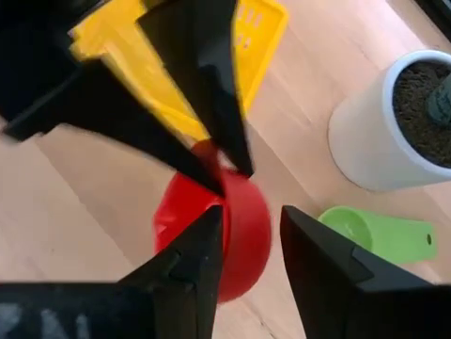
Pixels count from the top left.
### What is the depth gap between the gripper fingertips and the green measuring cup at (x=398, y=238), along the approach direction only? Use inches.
4.5

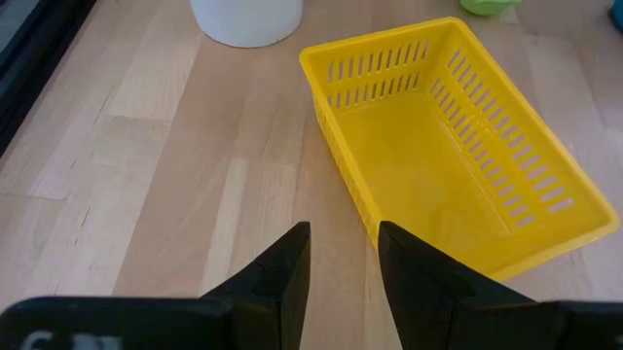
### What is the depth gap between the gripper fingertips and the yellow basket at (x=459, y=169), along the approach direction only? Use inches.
4.5

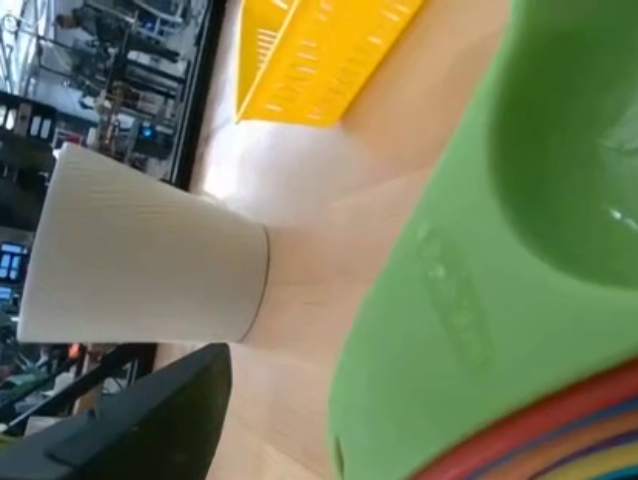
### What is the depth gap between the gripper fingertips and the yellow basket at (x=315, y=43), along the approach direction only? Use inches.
6.5

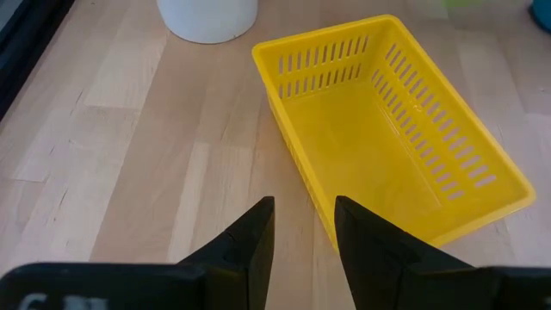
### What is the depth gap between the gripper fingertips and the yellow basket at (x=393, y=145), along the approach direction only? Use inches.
4.5

